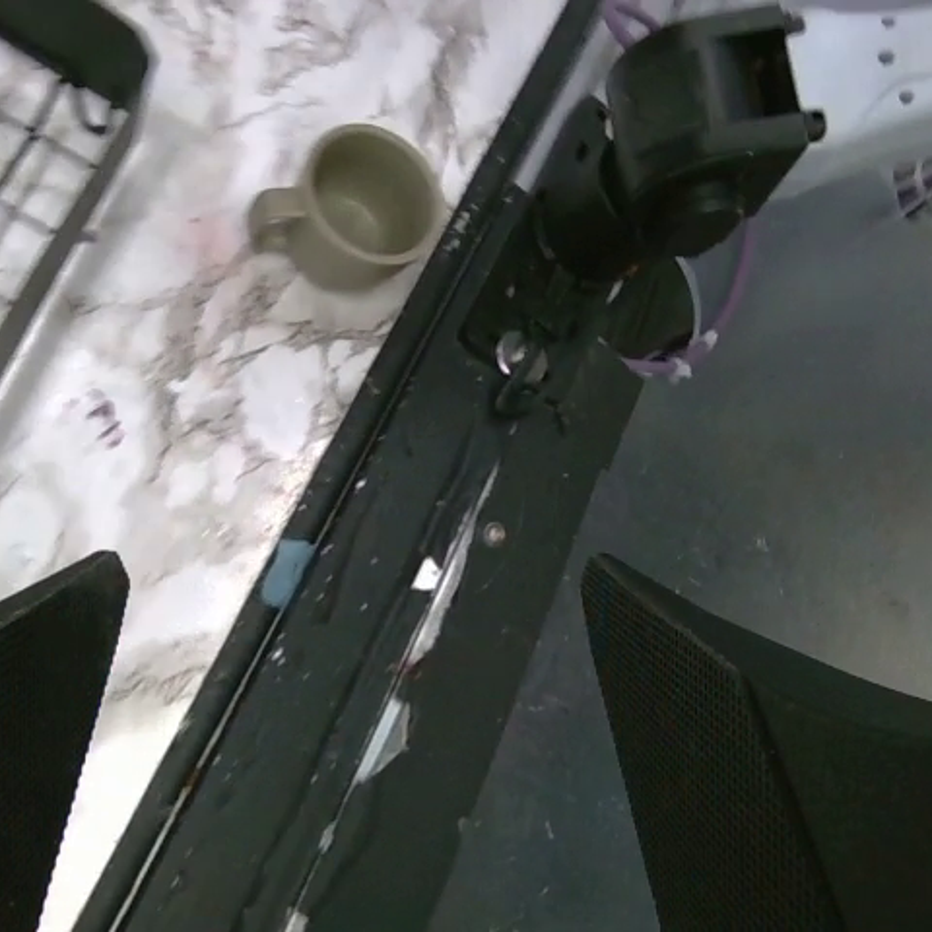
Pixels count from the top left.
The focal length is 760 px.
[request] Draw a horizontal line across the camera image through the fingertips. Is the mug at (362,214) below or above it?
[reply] Above.
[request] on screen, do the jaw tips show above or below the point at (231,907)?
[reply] Above.
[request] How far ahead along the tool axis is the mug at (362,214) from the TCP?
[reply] 259 millimetres.
